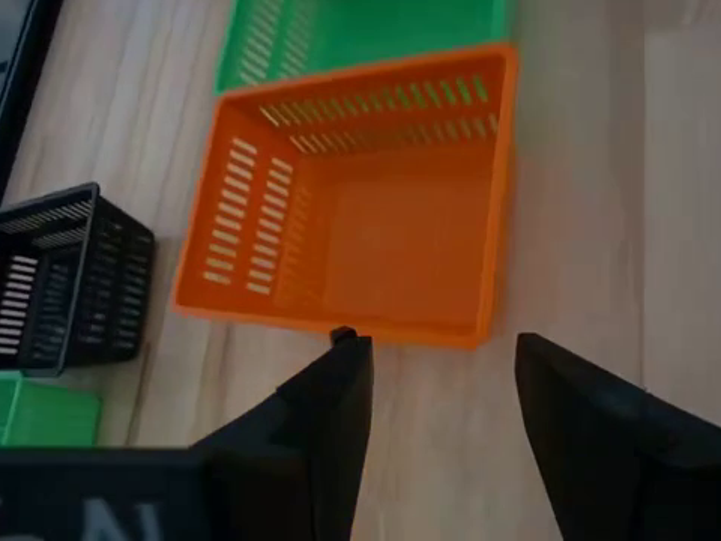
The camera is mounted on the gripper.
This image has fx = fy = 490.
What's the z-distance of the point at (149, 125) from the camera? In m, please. 0.401 metres
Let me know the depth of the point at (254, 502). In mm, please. 42 millimetres
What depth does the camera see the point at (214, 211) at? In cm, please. 25.4 centimetres
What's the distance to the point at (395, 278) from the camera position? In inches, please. 9.7 inches
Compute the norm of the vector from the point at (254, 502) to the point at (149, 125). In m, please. 0.413 metres
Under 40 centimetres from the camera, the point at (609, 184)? Yes
